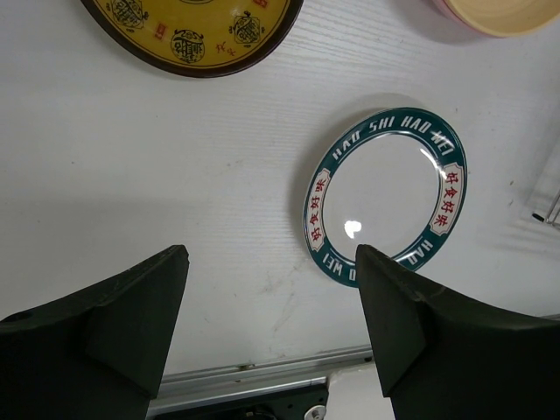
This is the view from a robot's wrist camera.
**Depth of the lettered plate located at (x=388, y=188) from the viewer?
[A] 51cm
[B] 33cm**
B

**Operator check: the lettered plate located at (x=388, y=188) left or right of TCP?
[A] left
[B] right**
B

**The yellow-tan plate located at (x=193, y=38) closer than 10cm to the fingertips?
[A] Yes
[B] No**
B

